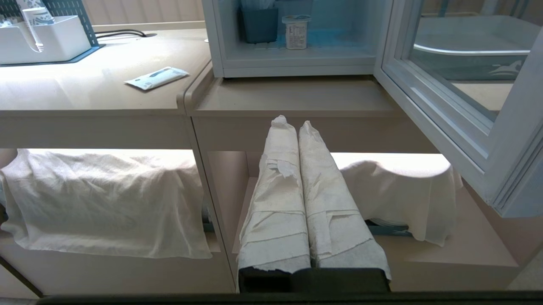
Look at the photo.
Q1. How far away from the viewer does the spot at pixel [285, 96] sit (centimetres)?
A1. roughly 56.4 centimetres

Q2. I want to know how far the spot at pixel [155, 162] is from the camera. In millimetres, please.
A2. roughly 873 millimetres

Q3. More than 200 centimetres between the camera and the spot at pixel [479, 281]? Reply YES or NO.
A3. NO

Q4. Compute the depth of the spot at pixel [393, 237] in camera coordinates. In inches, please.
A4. roughly 33.8 inches

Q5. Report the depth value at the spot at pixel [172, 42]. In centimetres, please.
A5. roughly 95.2 centimetres

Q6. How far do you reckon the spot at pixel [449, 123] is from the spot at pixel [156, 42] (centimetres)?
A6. roughly 95.3 centimetres

